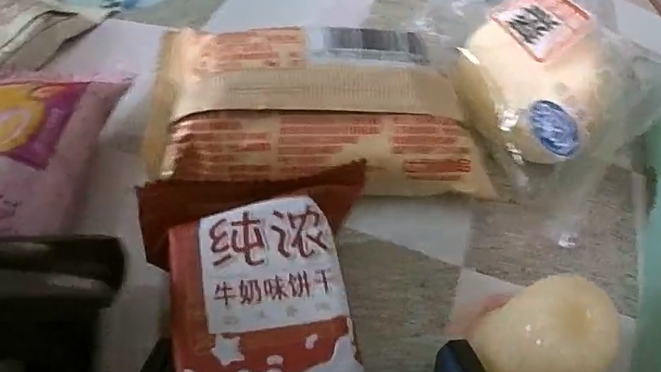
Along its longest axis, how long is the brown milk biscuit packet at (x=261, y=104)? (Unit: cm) 9 cm
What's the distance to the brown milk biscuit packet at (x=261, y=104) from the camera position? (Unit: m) 0.13 m
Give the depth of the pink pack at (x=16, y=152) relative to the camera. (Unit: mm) 119 mm
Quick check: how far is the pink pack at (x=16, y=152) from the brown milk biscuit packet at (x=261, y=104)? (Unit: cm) 7 cm
